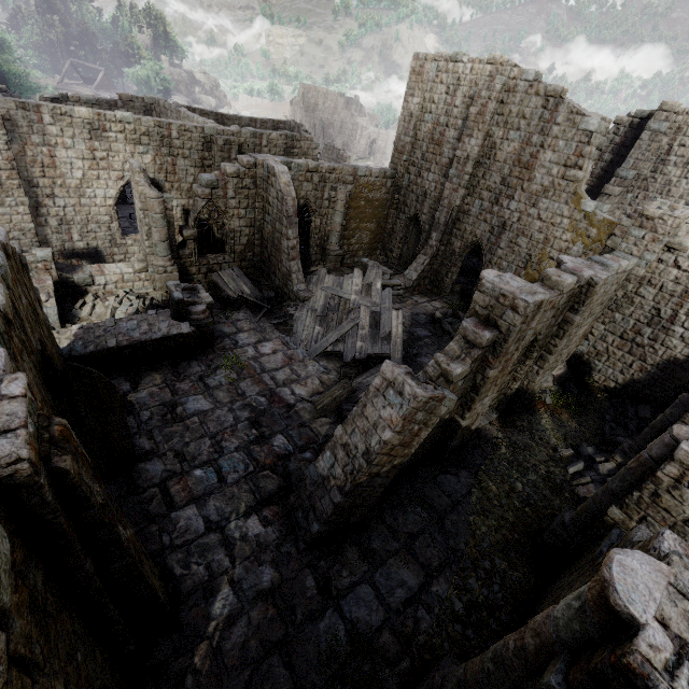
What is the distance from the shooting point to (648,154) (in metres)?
19.5

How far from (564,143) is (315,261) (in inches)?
552

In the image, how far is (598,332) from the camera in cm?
1558

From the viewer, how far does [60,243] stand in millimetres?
16859

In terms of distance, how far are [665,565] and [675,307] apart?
48.9 ft

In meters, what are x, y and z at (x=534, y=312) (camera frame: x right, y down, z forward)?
(4.71, -0.79, 8.54)

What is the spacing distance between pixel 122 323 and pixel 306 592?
34.2 ft

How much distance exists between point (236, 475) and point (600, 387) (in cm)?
1662

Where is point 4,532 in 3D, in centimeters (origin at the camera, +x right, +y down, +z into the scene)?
(-262, 145, 266)

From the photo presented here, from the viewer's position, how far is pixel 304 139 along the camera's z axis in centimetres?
2173

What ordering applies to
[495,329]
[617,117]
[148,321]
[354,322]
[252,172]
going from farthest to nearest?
1. [617,117]
2. [252,172]
3. [354,322]
4. [148,321]
5. [495,329]

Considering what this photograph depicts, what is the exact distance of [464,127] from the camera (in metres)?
18.2

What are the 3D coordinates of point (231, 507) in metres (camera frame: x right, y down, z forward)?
(-2.90, 4.21, 8.89)

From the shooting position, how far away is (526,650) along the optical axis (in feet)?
13.1

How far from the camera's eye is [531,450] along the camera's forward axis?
12.4 meters

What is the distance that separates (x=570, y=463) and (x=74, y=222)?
23797 mm

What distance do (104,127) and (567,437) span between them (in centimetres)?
2365

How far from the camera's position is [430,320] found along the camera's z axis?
63.3ft

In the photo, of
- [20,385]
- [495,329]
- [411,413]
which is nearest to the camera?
[20,385]

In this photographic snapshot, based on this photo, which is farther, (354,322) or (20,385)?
(354,322)

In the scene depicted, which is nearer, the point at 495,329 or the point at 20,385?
the point at 20,385

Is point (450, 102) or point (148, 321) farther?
point (450, 102)

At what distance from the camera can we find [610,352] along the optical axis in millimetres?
15656
